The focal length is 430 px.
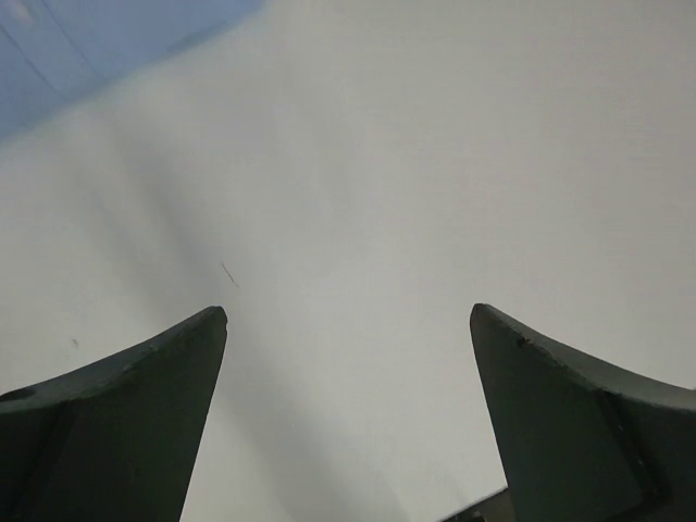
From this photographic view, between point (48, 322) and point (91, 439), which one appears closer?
point (91, 439)

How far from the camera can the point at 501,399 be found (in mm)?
119

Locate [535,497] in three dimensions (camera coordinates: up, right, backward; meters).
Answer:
(-0.056, 0.043, -0.098)

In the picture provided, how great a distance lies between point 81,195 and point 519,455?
0.342 metres

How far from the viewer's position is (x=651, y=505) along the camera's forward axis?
6.4 cm

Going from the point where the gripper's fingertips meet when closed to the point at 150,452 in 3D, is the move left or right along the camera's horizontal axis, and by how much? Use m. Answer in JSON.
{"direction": "left", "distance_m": 0.043}

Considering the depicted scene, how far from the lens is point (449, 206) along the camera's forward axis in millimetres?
348

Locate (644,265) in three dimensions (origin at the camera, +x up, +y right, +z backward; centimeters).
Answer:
(-0.7, 26.1, -37.6)

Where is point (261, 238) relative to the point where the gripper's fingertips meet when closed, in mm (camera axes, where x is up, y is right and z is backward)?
(34, -72, -190)

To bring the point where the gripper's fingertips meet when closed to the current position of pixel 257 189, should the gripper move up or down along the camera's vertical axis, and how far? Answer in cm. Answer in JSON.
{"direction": "up", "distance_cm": 7.1}

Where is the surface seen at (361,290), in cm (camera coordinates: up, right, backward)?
(-2.7, 0.7, -35.7)

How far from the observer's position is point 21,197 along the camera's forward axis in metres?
0.316

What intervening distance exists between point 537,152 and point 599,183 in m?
0.062

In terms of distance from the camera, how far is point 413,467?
1.303 ft

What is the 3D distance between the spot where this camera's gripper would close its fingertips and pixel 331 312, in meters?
0.211

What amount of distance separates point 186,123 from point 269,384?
22.2 cm

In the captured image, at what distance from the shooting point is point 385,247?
1.151ft

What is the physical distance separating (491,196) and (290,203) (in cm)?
16.4

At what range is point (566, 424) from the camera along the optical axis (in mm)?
83

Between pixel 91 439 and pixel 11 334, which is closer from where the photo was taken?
pixel 91 439

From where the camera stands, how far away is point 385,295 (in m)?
0.359

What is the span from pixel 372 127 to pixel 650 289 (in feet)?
0.957

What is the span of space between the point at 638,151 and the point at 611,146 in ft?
0.084

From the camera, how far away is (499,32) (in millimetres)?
324
